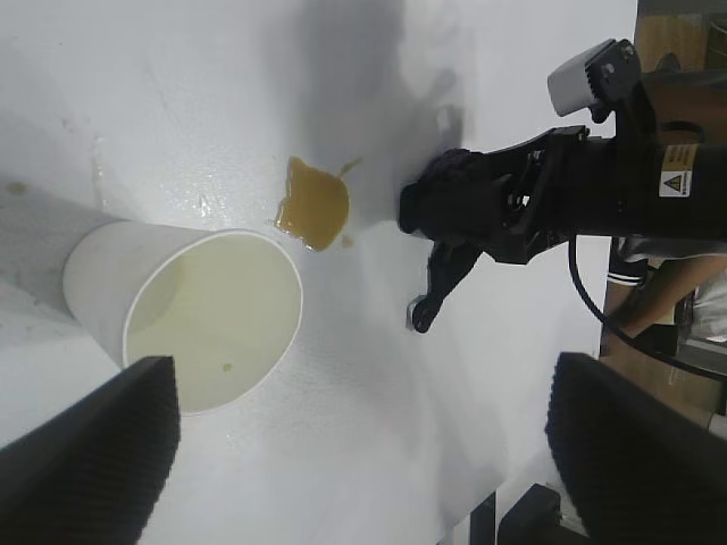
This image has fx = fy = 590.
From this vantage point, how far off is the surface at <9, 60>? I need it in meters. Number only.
0.212

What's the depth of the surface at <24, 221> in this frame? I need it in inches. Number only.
8.8

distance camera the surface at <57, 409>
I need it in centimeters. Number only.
24.6

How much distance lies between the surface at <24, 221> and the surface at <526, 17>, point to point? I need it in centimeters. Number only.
39.3

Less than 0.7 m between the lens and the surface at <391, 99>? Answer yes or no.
yes

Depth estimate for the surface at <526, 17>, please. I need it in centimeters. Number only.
46.7

